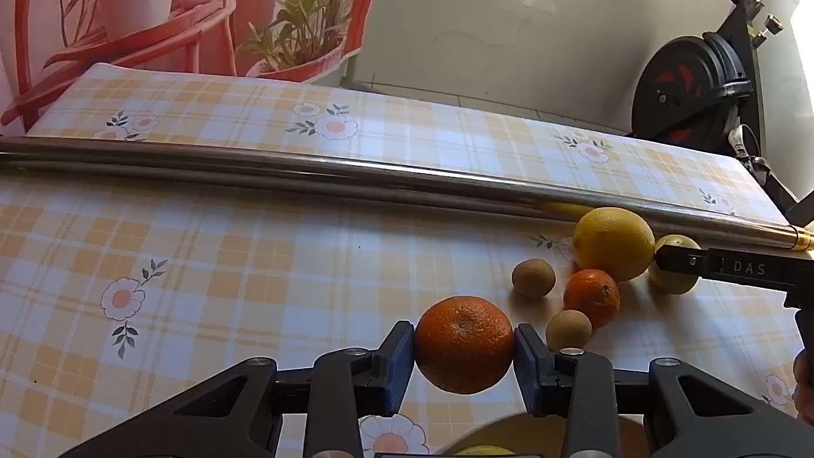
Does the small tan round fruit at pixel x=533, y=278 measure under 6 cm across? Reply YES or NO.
YES
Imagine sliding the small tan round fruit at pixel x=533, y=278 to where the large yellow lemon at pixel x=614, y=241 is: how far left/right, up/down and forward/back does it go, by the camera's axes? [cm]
5.9 cm right, then 2.3 cm up, then 0.9 cm forward
